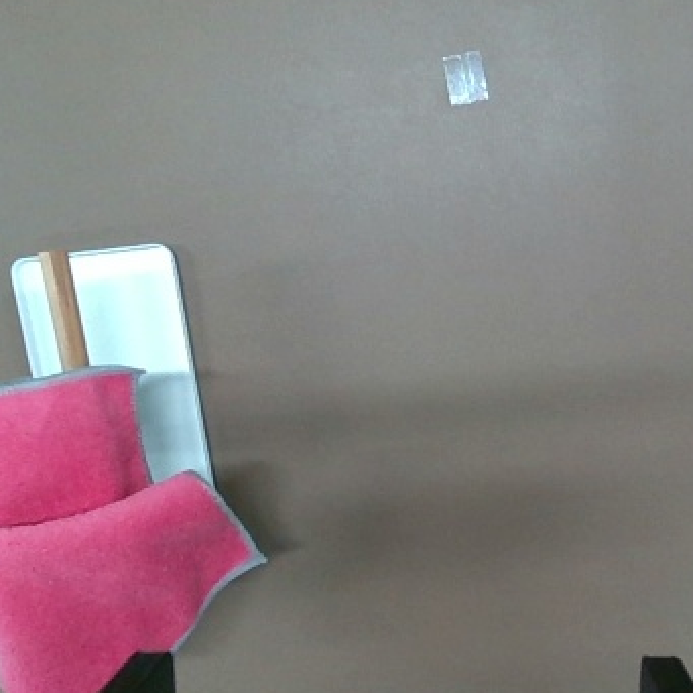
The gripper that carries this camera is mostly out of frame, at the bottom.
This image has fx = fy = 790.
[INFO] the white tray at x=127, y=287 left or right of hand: Left.
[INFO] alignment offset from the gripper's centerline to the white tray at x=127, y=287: Left by 20.9 cm and up by 8.7 cm.
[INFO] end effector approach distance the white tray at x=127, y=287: 35.8 cm.
